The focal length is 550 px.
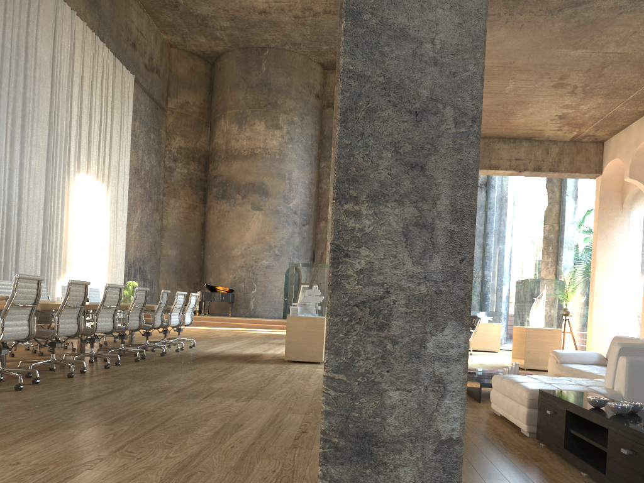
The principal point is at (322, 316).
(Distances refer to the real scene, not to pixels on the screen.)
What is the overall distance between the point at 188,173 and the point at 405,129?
2375 centimetres

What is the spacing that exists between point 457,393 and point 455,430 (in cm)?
12

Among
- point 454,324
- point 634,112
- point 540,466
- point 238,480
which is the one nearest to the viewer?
point 454,324

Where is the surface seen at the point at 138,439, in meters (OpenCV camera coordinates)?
(-1.12, 0.75, 3.37)

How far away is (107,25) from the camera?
57.6 ft

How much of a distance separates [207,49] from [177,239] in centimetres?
810

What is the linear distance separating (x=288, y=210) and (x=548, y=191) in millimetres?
12093

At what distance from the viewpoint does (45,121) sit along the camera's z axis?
1410 cm

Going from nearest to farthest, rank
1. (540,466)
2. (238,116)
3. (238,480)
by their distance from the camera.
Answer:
(238,480)
(540,466)
(238,116)

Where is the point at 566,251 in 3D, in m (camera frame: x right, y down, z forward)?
(11.25, -2.96, 25.45)

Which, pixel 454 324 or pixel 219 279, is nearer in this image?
pixel 454 324

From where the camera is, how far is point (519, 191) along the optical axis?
58.2ft

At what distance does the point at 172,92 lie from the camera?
23.4 m

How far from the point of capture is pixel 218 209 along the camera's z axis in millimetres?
23611

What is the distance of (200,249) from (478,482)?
23.1m

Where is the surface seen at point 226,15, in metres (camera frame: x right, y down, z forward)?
(-3.56, -11.17, 20.53)

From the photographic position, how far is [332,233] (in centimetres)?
173

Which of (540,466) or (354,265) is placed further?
(540,466)

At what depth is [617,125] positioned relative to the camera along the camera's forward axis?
27.3 ft

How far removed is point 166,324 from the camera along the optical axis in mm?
9703

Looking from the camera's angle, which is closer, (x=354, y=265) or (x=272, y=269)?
(x=354, y=265)

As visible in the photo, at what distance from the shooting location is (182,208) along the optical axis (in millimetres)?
23843

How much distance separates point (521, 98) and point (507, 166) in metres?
1.83
